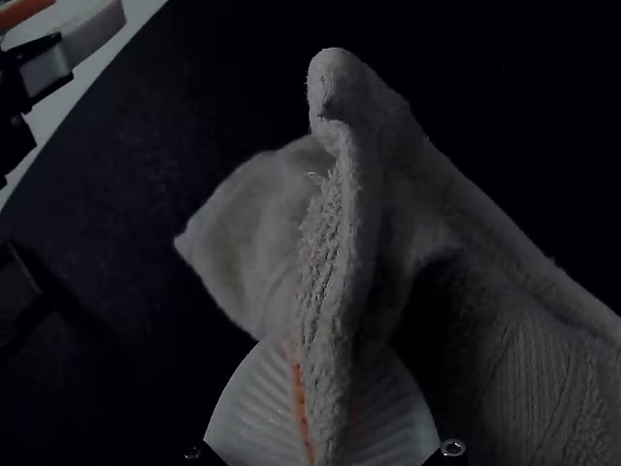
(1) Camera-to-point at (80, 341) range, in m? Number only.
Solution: 0.309
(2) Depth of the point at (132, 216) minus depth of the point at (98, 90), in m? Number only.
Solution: -0.094
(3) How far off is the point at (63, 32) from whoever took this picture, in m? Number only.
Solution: 0.164
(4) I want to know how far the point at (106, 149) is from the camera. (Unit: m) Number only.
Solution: 0.373
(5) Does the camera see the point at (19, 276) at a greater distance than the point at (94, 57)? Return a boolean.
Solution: false
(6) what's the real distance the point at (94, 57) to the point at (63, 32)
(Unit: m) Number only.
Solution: 0.331
